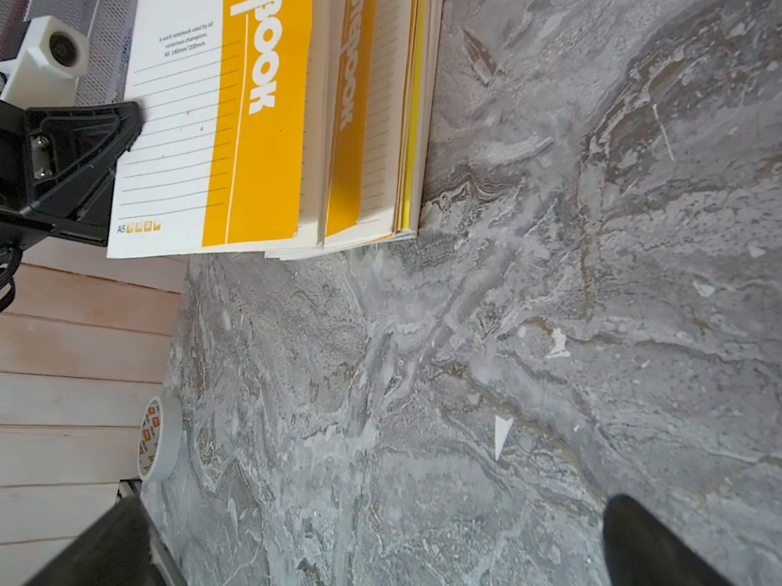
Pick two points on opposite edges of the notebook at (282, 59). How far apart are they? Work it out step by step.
Physical size ≈ 19.6 cm
Opposite edges: (131, 42), (433, 76)
Size in the image = √((433 - 131)² + (76 - 42)²) = 304 px
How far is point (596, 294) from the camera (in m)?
0.205
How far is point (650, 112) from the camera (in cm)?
20.3
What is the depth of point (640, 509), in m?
0.086
